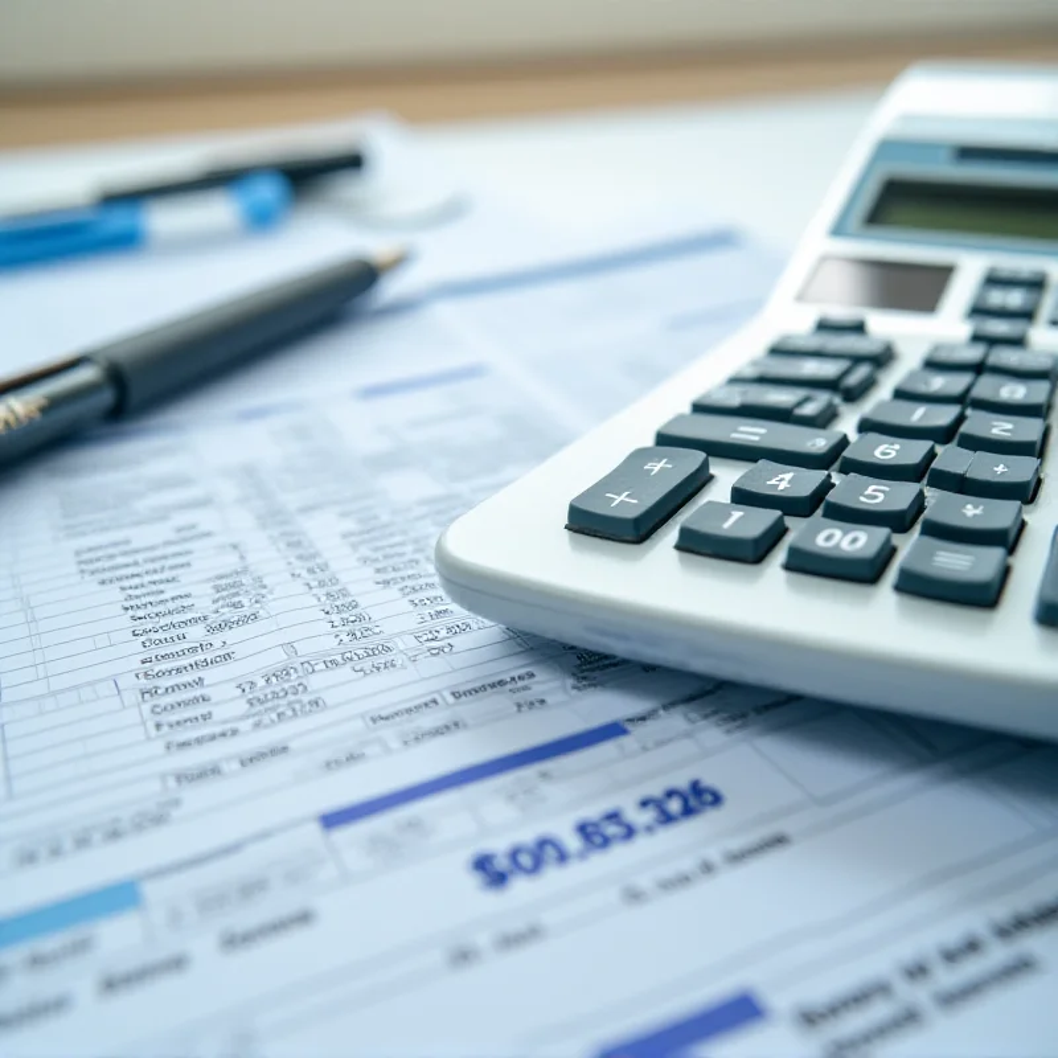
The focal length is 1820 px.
Query: How wide should I open the fingers to get around the pen barrel at 228,335 in m? No need to be exact.
Result: 0.01
Query: Of the two, the pen barrel at 228,335 and the dark gray button at 754,439, which one is farther back?
Result: pen barrel
Query: Could you estimate how far the calculator keypad at 882,471 is from the camera in m? No need to be exact.
Result: 0.25
Query: How far does the number key at 840,550 lie from the point of view of this shot in m? No need to be exact.
Result: 0.22
